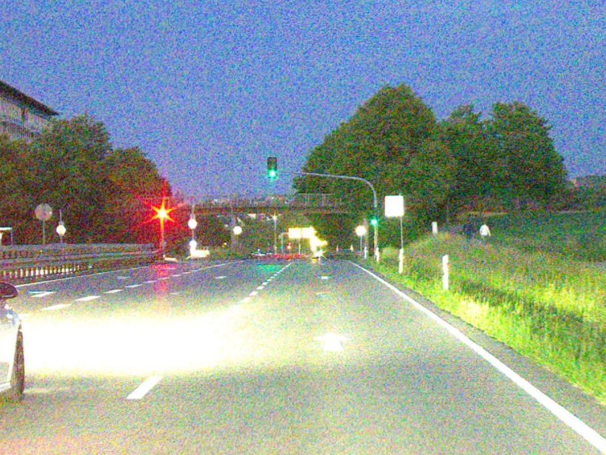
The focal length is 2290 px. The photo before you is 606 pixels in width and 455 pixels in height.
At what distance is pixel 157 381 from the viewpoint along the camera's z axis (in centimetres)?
2226

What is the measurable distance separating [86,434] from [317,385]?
5.20m

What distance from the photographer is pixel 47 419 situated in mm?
17925

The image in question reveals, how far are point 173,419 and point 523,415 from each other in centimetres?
278

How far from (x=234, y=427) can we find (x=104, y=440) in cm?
154

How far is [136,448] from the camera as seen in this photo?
15552 millimetres

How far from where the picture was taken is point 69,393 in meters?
20.3

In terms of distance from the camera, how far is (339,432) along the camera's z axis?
665 inches

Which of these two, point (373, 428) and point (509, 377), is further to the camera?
point (509, 377)

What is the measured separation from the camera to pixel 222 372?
23.6 metres

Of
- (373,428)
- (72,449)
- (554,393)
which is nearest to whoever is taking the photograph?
(72,449)

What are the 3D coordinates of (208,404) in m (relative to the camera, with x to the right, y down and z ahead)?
(-0.80, 1.49, 19.51)

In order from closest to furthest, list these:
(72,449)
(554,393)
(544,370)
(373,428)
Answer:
(72,449) → (373,428) → (554,393) → (544,370)

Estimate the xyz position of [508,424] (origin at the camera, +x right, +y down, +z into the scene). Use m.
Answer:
(1.58, 1.50, 17.57)

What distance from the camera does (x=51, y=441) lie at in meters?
16.0

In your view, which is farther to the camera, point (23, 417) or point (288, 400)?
point (288, 400)

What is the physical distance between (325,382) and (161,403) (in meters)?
3.10

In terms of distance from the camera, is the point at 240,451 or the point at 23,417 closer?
the point at 240,451

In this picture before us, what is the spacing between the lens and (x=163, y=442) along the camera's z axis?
1596cm

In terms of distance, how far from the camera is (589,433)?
16.9m

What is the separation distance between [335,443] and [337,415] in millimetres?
2247

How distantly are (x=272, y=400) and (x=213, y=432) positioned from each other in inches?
116

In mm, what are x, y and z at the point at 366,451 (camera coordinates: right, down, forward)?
(426, 1497, 15381)
